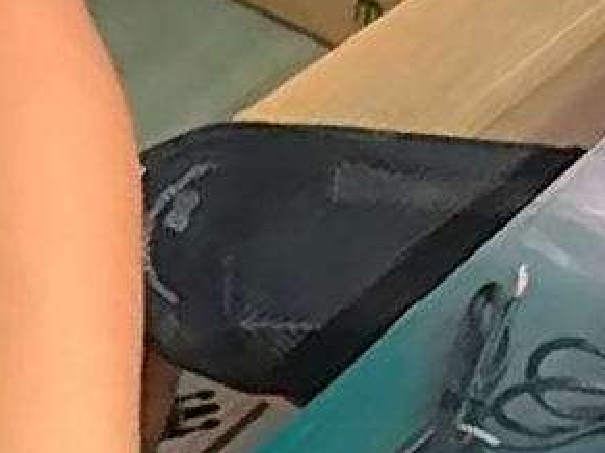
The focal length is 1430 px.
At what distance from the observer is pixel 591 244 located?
42.4 cm

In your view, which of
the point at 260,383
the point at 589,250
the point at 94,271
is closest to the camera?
the point at 94,271

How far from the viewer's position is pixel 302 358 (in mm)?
608

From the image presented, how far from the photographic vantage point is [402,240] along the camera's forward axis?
63.8cm

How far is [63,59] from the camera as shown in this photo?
0.36 meters

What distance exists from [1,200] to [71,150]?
23 millimetres

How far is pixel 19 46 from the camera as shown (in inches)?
13.89

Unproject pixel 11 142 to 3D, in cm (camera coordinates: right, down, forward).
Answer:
(-6.8, -2.0, 33.5)

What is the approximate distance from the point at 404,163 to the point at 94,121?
0.32m

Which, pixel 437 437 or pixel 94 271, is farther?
pixel 437 437

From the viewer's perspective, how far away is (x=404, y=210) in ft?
2.11

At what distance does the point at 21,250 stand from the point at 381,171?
0.35 meters

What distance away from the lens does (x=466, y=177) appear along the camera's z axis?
64.9cm

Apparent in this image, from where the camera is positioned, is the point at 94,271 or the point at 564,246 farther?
the point at 564,246

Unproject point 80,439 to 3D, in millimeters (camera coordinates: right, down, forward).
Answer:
(-44, 42, 281)

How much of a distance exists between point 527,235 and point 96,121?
5.55 inches

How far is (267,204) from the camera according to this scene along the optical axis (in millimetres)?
638

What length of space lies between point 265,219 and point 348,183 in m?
0.04

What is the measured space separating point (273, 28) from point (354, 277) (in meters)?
0.98

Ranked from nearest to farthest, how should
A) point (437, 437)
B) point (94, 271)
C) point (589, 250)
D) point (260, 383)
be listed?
point (94, 271) → point (437, 437) → point (589, 250) → point (260, 383)

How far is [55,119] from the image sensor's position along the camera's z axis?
345mm

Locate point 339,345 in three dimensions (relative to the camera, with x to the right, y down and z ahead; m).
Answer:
(0.016, 0.051, 0.610)

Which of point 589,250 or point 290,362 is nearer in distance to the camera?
point 589,250
